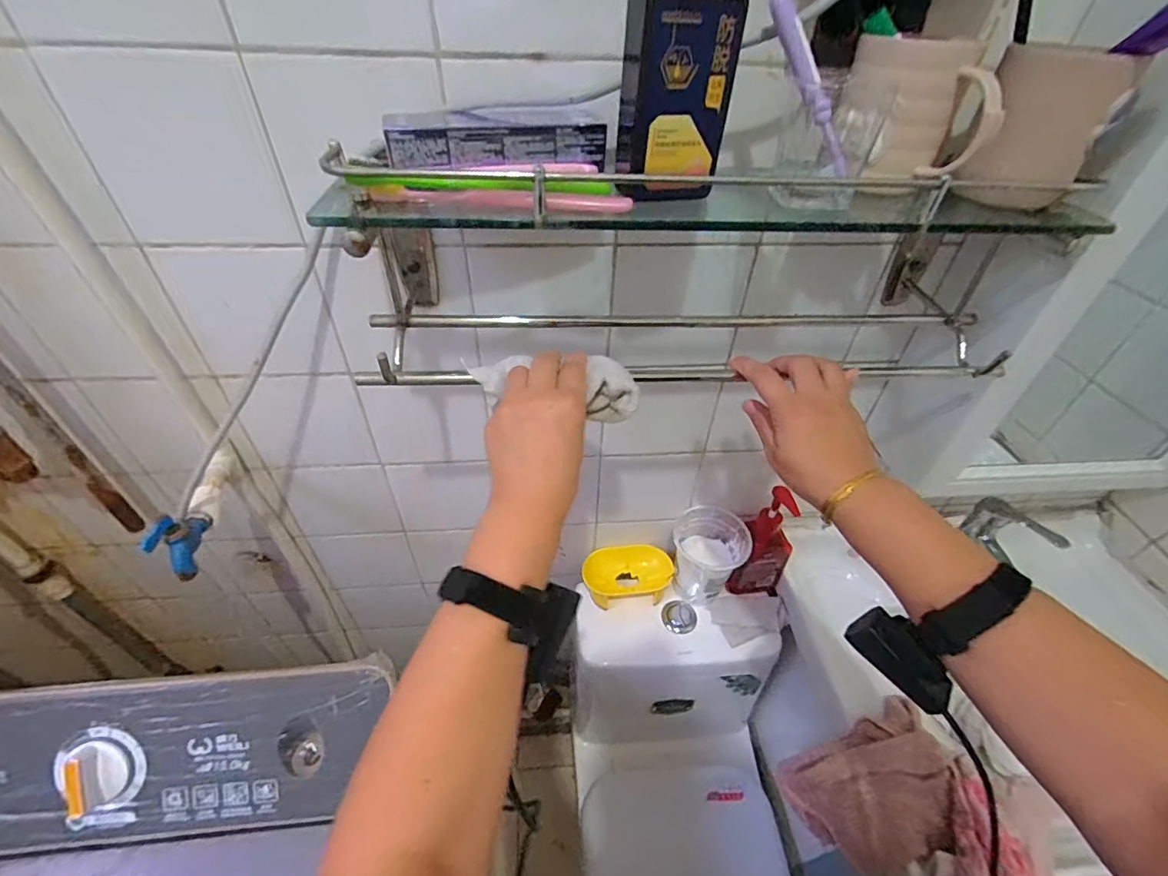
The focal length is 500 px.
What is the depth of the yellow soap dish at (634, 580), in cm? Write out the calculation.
Opposite edges: (582, 581), (675, 569)
Real size ≈ 16.1 cm
Size in pixels = √((675 − 582)² + (581 − 569)²) = 94 px
Distance = focal length × real size / size in pixels = 500 × 16.1 / 94 = 85.6 cm
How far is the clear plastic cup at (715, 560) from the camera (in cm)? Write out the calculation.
Opposite edges: (701, 505), (701, 605)
Real size ≈ 16.5 cm
Size in pixels = 605 − 505 = 100 px
Distance = focal length × real size / size in pixels = 500 × 16.5 / 100 = 82.5 cm
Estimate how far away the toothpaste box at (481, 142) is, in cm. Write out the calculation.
Opposite edges: (383, 136), (606, 139)
Real size ≈ 17.7 cm
Size in pixels = √((606 − 383)² + (139 − 136)²) = 223 px
Distance = focal length × real size / size in pixels = 500 × 17.7 / 223 = 39.7 cm
